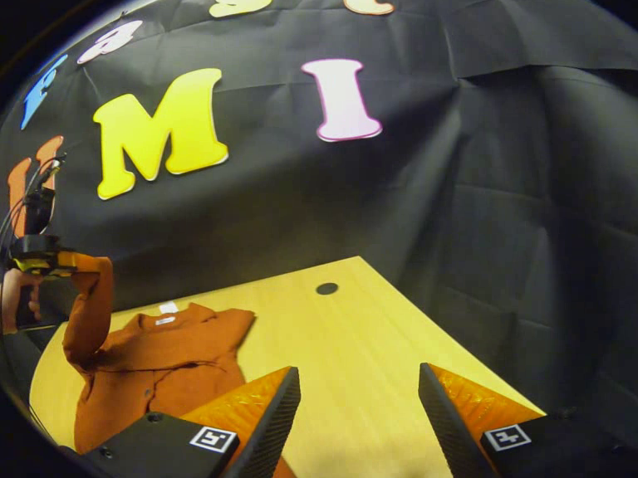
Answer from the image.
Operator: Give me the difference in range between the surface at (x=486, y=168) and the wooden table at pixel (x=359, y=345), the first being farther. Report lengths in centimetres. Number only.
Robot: 20.6
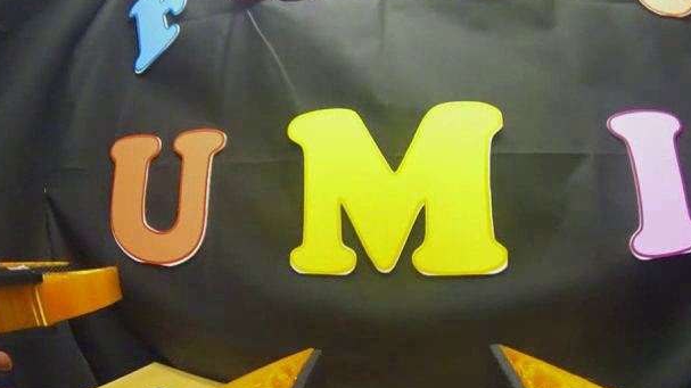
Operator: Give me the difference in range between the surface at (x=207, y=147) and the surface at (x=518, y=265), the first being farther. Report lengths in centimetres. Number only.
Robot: 13.1
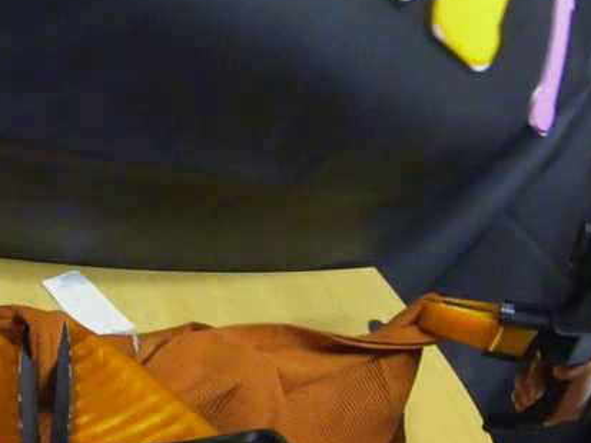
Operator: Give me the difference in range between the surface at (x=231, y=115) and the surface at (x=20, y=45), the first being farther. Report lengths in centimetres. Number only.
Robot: 10.7
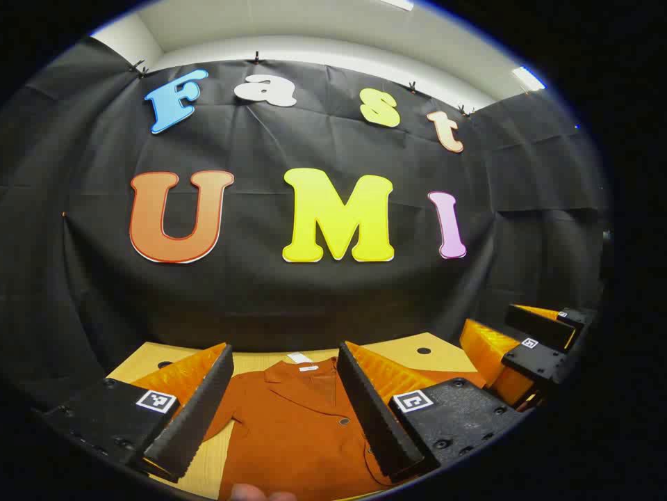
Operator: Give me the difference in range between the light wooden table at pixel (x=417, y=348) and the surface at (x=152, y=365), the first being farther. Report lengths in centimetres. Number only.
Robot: 27.0
